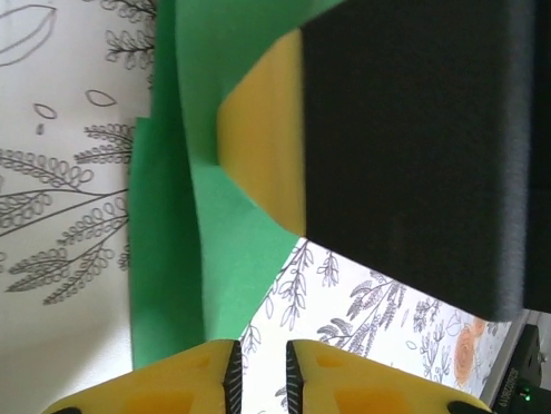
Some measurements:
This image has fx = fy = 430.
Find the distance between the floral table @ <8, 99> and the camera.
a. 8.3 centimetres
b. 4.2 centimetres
a.
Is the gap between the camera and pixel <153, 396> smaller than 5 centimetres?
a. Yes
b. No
b.
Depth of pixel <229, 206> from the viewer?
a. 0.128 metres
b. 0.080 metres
a.
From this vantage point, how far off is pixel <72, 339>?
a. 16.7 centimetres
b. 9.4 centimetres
b.
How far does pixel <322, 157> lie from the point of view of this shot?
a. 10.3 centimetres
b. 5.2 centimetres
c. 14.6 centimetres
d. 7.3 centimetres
d.
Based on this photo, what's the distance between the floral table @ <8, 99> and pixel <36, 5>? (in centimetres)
2.1 centimetres.
